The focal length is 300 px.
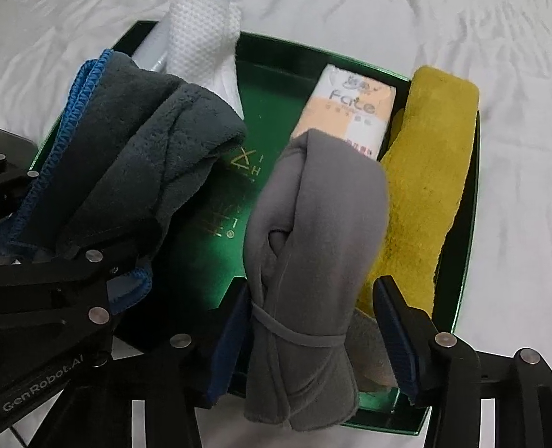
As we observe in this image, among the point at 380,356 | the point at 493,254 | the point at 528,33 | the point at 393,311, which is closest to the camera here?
the point at 393,311

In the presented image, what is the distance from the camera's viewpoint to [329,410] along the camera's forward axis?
0.106 meters

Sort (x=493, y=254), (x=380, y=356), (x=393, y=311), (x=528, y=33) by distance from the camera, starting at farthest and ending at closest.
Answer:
(x=528, y=33) > (x=493, y=254) > (x=380, y=356) > (x=393, y=311)

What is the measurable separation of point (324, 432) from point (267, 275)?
0.127 metres

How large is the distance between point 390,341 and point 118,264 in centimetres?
10.2

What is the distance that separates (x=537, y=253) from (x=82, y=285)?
0.960ft

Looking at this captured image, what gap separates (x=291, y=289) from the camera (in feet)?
0.341

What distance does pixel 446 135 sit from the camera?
0.526ft

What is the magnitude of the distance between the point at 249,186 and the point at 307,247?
108 millimetres

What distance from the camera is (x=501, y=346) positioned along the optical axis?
0.525 ft

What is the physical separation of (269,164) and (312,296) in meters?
0.125

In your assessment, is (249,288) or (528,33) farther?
(528,33)

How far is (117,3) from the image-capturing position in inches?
9.97

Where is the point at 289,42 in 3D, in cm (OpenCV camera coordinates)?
(0.7, -13.9, 20.0)

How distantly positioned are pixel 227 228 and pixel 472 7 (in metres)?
0.439

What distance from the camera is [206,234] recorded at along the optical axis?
0.193m

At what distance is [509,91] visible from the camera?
22.2cm

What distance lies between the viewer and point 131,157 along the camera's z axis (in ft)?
0.393

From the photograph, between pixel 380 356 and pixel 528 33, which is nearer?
pixel 380 356

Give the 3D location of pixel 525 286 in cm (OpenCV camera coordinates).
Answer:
(19.1, 5.4, 17.0)

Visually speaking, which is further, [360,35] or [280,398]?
[360,35]

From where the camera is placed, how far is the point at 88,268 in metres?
0.089

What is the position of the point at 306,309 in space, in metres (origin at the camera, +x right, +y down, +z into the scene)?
(0.010, 0.030, 0.102)
